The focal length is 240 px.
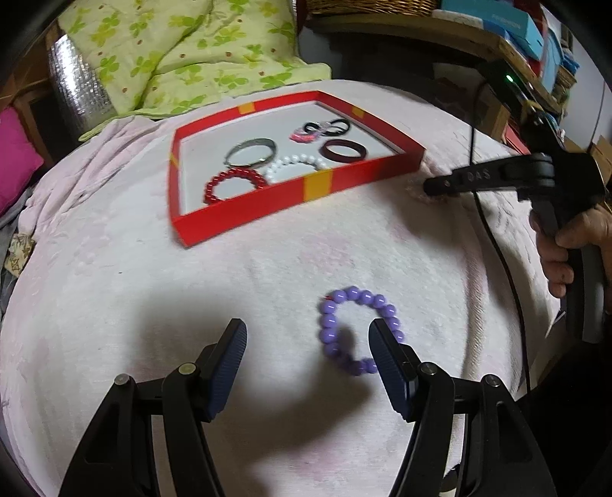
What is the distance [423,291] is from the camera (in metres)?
0.15

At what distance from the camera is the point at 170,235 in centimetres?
20.4

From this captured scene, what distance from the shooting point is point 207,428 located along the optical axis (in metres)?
0.11

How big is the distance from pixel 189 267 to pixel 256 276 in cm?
6.3

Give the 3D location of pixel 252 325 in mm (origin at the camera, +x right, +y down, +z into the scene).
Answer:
(-35, 42, 149)

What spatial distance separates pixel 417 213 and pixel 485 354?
136mm

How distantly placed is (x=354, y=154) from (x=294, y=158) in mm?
72

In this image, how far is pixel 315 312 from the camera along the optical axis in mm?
152

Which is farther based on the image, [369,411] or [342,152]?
[342,152]

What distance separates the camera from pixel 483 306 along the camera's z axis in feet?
0.46

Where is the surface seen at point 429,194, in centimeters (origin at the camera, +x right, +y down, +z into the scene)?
(12.6, -6.9, 20.8)

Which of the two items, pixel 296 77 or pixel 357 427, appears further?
pixel 296 77

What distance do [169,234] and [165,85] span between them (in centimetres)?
71.8

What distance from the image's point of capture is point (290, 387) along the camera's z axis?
0.13m

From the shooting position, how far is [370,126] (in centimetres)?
28.4

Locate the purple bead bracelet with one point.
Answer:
(357, 331)

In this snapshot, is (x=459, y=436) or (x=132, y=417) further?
(x=459, y=436)

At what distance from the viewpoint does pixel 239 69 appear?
1.803 ft
